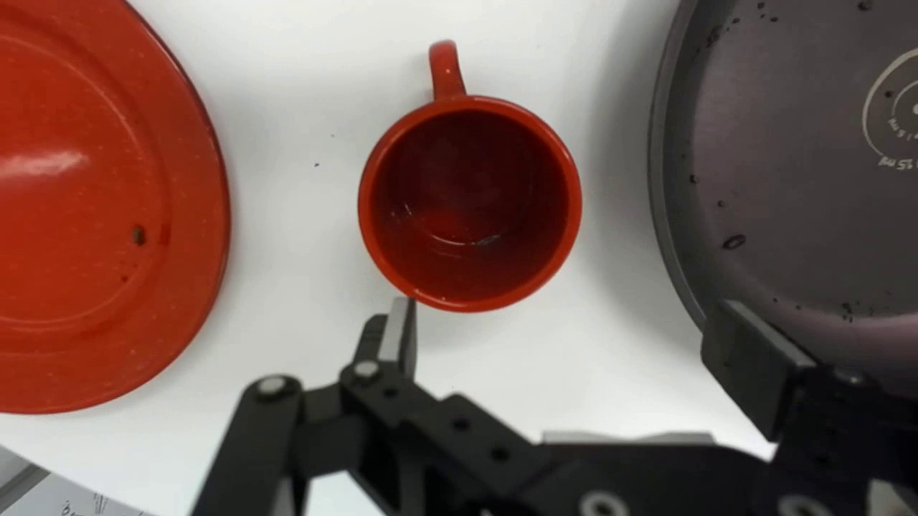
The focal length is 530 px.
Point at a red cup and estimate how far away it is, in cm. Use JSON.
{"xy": [470, 203], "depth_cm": 29.7}
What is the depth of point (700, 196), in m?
0.290
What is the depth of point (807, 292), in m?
0.305
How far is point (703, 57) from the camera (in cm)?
26.8
